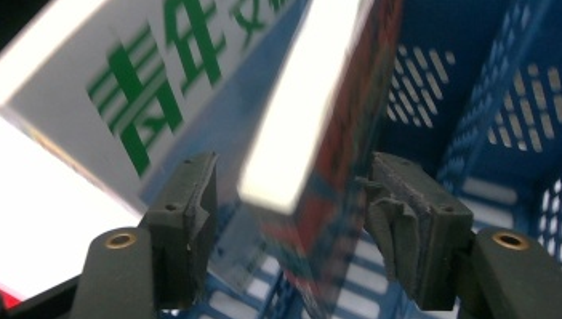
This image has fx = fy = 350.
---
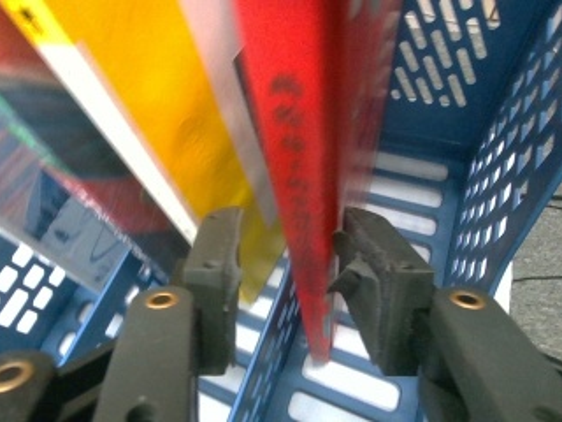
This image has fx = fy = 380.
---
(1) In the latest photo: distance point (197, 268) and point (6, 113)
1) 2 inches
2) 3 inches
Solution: 2) 3 inches
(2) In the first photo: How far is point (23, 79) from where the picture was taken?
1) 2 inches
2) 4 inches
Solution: 2) 4 inches
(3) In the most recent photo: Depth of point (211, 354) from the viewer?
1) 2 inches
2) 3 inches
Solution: 2) 3 inches
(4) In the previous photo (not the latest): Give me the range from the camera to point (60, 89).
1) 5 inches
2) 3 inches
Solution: 1) 5 inches
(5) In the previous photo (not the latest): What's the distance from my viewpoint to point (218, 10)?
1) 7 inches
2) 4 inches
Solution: 1) 7 inches
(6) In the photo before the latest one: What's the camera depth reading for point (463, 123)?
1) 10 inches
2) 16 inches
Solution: 1) 10 inches
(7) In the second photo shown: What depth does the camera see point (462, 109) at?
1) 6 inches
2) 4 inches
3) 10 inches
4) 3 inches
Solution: 3) 10 inches
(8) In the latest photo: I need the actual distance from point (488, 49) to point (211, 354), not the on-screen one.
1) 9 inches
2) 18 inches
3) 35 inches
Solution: 1) 9 inches
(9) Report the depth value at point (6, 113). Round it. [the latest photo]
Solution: 4 inches
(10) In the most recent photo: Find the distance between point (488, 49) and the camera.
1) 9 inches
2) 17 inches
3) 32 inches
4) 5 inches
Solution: 1) 9 inches
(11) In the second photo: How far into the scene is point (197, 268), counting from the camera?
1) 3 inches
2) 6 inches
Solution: 1) 3 inches
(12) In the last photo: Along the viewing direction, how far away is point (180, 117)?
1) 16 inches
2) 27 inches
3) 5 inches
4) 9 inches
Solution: 3) 5 inches
